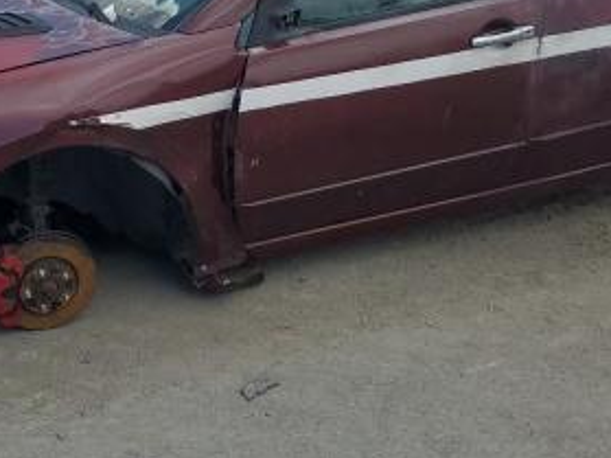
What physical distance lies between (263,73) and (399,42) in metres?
0.50

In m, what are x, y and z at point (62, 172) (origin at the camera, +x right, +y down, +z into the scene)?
(-0.76, -0.18, 3.56)

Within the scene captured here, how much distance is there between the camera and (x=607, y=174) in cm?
447

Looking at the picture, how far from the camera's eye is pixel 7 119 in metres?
3.15

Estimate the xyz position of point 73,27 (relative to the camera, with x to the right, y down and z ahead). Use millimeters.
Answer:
(-708, -613, 3431)

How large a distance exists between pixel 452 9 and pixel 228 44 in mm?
828

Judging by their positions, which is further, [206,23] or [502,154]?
[502,154]

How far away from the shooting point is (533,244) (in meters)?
4.45

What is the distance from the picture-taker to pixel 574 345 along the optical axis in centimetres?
374

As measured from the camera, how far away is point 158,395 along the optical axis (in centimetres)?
331

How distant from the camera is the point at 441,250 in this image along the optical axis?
14.2 ft

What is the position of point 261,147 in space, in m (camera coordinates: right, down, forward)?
(-0.14, -0.25, 3.53)

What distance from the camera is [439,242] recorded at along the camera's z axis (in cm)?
441

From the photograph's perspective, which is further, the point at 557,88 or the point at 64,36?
the point at 557,88

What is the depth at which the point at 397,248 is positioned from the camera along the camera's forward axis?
4315 millimetres

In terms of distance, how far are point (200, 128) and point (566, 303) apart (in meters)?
1.44

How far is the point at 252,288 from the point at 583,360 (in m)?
1.08

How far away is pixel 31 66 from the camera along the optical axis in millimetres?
3216

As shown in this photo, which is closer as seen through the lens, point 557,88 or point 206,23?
point 206,23

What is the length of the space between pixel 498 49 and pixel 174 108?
1.18m

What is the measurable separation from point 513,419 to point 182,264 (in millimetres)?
1124
